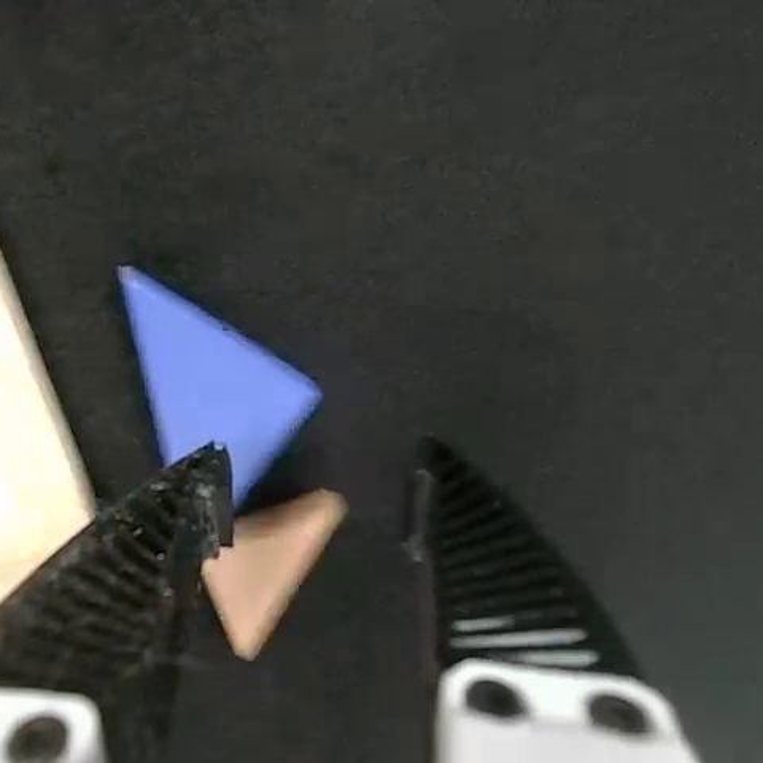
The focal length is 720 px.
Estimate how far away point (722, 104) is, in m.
0.169
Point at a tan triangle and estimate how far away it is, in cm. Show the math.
Position in the image: (267, 560)
Edges: (221, 624), (302, 495)
Size in pixels = sqrt((302 - 221)^2 + (624 - 495)^2) = 152 px
Actual size ≈ 3.8 cm
Distance = focal length * actual size / size in pixels = 720 * 3.8 / 152 = 18.0 cm
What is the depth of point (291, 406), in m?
0.162
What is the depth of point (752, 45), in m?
0.165
